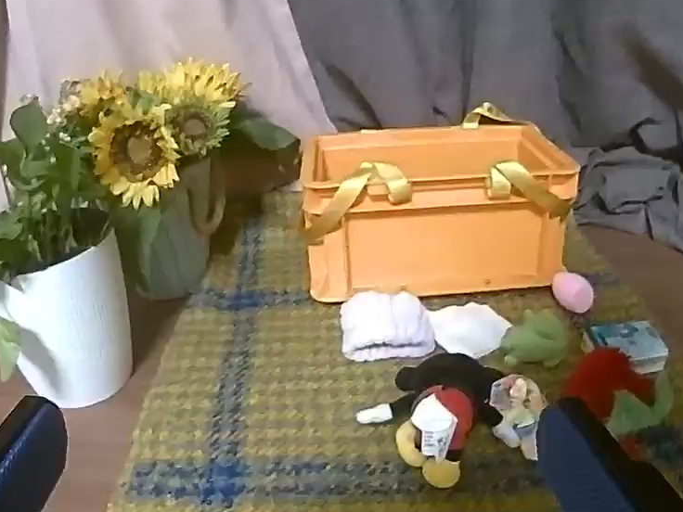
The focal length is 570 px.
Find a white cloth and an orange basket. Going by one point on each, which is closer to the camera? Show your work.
White cloth: pixel (382, 326), depth ~ 50.6 cm
Orange basket: pixel (465, 208), depth ~ 56.1 cm
Compare the depths: 50.6 < 56.1
Answer: white cloth
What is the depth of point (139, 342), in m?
0.590
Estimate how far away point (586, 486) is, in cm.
8.4
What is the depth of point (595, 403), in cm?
35.9
